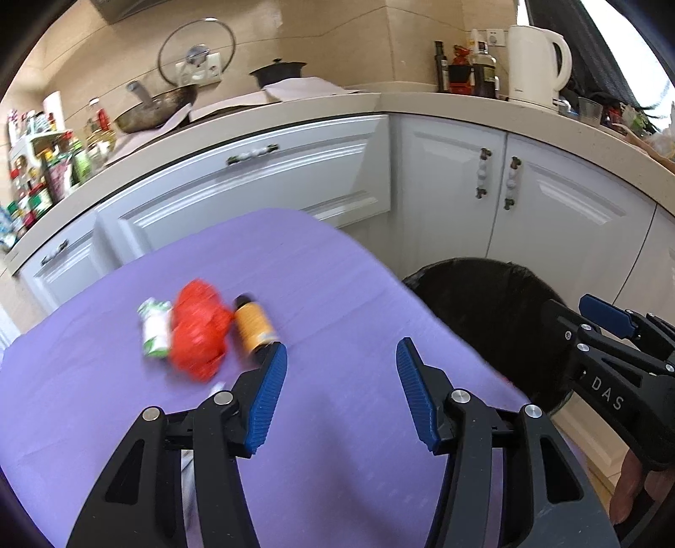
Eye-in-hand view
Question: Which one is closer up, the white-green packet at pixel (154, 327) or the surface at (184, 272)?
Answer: the white-green packet at pixel (154, 327)

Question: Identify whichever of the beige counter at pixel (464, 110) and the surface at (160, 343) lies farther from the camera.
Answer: the beige counter at pixel (464, 110)

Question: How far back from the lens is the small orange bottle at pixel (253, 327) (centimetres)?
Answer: 17.8 centimetres

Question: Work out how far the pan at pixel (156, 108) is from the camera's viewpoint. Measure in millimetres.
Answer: 453 millimetres

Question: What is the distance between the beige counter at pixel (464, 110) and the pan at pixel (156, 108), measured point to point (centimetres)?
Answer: 78.1 centimetres

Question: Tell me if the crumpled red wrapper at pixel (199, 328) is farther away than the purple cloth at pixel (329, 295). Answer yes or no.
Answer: no

